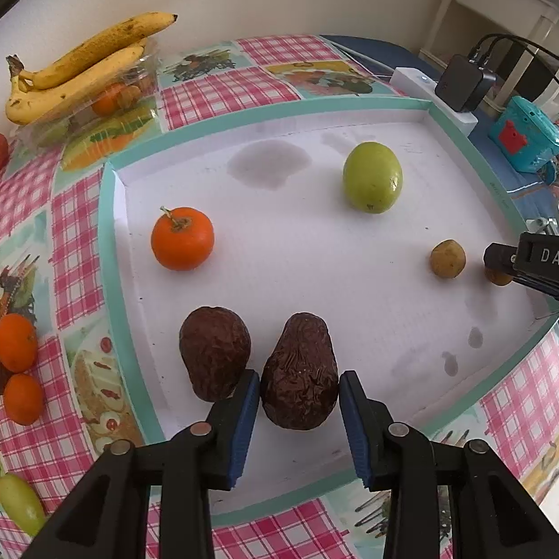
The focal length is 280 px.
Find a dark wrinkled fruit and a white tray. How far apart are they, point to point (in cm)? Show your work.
Dark wrinkled fruit: pixel (299, 380), depth ≈ 10.8 cm
White tray: pixel (292, 249), depth ≈ 16.0 cm
Offset in the image plane ≈ 6.3 cm
Depth offset = 16.0 - 10.8 = 5.2 cm
Total distance = √(offset in the image plane² + depth offset²) = √(6.3² + 5.2²) = 8.2 cm
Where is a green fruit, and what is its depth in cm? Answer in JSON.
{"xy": [371, 168], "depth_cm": 14.3}
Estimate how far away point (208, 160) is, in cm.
17.3
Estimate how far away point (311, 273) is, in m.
0.157
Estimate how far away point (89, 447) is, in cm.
11.7
